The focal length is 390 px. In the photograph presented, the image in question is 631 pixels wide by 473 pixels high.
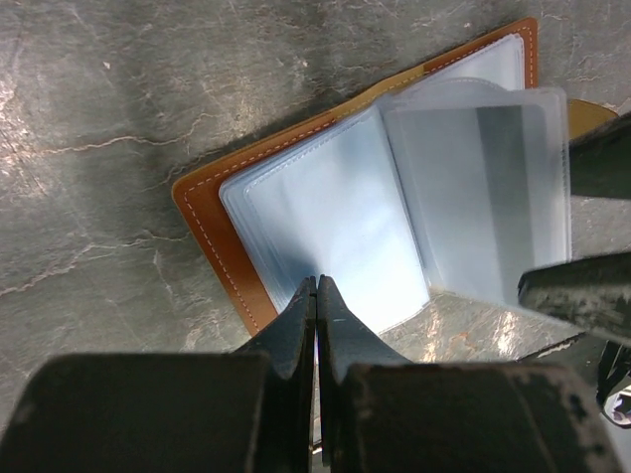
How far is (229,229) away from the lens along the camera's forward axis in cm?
13.0

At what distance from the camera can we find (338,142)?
0.13 m

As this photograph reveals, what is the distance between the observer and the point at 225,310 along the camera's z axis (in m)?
0.15

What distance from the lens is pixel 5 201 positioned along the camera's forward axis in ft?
0.35

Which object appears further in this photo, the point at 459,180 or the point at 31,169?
the point at 459,180

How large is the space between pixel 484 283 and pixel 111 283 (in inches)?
5.42

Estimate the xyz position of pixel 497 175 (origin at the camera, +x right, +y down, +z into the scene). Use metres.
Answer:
(0.057, -0.019, 0.121)

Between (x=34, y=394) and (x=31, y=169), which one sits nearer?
(x=34, y=394)

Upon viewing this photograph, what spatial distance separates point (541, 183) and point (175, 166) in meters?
0.11

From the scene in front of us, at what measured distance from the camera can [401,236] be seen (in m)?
0.16

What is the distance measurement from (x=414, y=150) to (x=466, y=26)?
2.18 inches

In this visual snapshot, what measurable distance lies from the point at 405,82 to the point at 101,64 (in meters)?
0.10

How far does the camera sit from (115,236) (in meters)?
0.12

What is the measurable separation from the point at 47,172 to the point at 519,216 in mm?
141

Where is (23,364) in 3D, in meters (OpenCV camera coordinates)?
(-0.093, 0.041, 0.124)

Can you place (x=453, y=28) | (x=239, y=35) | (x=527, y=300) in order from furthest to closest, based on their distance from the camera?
(x=453, y=28) > (x=239, y=35) > (x=527, y=300)

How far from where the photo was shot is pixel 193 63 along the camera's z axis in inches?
4.47

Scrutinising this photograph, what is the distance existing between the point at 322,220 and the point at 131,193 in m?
0.06

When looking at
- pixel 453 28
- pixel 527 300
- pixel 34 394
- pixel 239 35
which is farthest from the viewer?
pixel 453 28

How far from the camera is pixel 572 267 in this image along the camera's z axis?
0.09m

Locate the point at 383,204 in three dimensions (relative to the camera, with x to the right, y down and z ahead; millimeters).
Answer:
(26, -12, 150)

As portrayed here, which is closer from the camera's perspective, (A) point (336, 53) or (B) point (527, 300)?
(B) point (527, 300)

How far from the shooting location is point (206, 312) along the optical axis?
146mm
